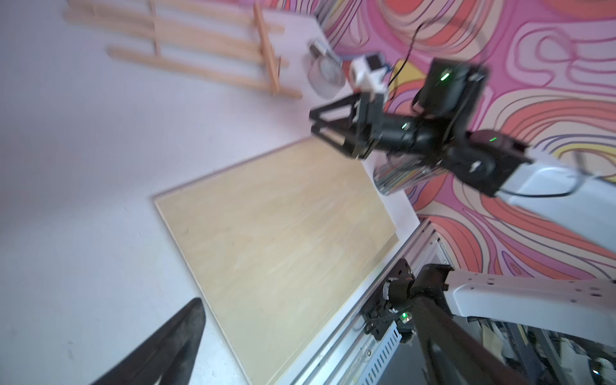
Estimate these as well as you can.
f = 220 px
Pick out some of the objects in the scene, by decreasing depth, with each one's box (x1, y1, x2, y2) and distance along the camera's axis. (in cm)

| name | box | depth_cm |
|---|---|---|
| clear glass cup | [373, 154, 447, 195] | 53.9 |
| light wooden board | [156, 139, 397, 385] | 39.3 |
| wooden rack | [64, 0, 302, 98] | 36.0 |

